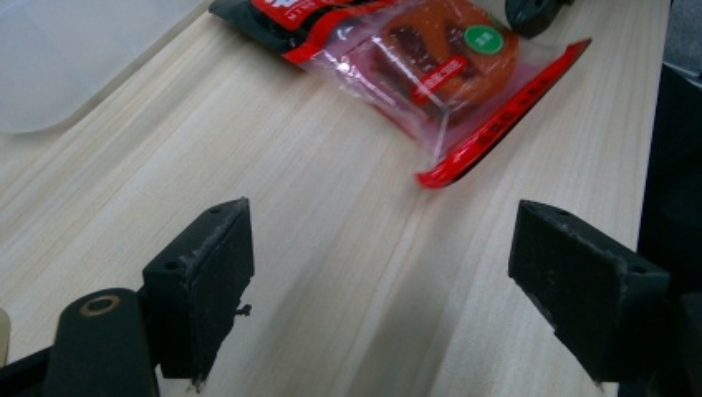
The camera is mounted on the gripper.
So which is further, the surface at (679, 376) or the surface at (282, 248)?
The surface at (282, 248).
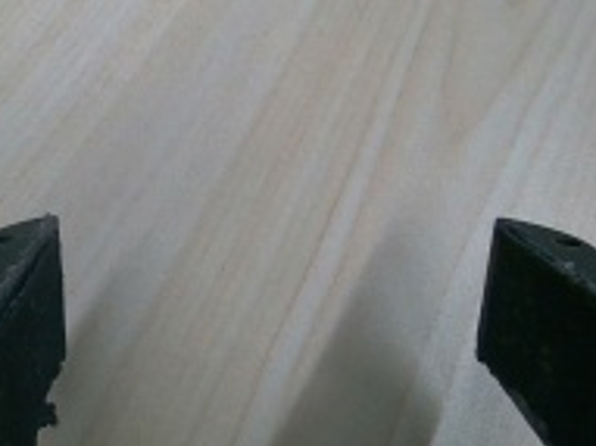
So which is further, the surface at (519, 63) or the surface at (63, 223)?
The surface at (519, 63).
